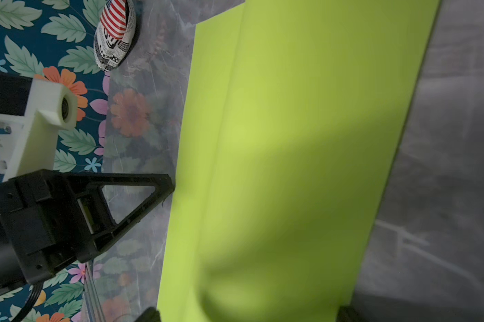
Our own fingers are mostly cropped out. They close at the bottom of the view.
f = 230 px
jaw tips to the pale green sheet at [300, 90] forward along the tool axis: 29 mm
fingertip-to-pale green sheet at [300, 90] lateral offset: right 20 mm
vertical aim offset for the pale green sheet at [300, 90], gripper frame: up 80 mm
